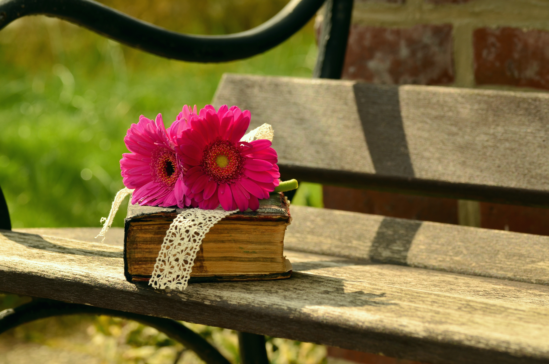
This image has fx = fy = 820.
How far is the spot at <464, 127> to the spot at <482, 183>?
(a) 8.4 cm (b) 13.4 cm

a

How far away from the viewer does the pink gerbera daisy at <226, 160> sit?
(a) 74.3 cm (b) 158.7 cm

a

From where the camera stands, is the weathered book cover or the spot at <420, 130> closer?
(a) the spot at <420, 130> (b) the weathered book cover

b

